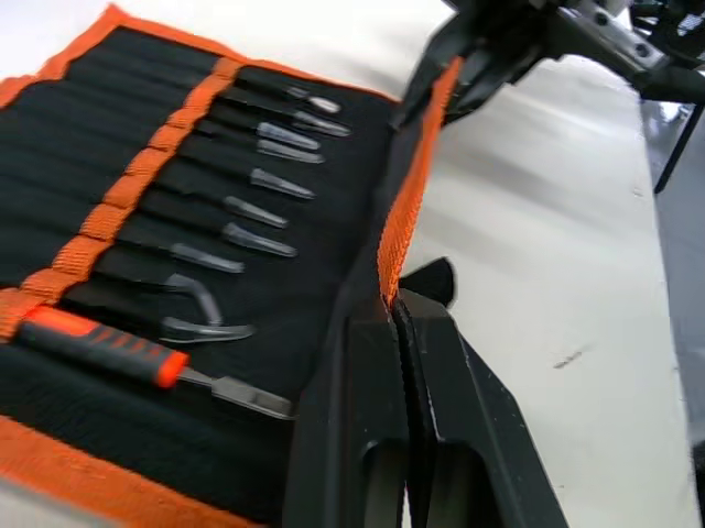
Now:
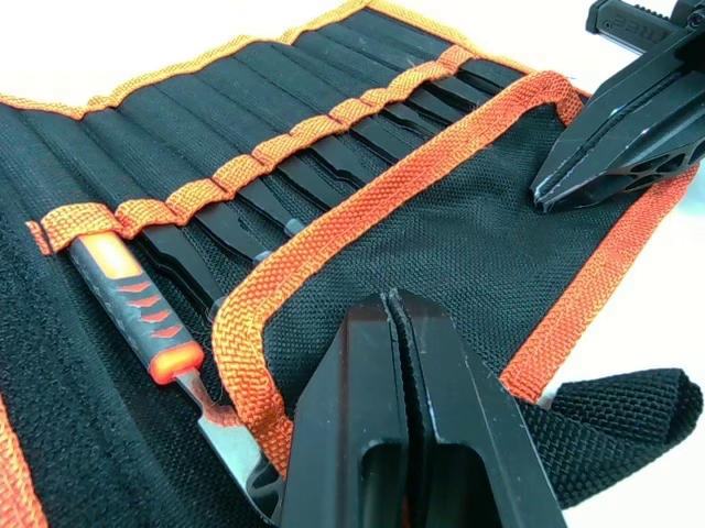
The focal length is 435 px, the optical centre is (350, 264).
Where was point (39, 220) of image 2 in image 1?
out of view
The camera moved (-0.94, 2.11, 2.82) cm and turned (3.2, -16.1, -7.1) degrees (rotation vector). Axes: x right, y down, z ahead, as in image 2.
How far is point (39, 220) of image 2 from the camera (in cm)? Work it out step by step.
Match in image 1: out of view, so can't triangulate
Depth ≈ 10.1 cm
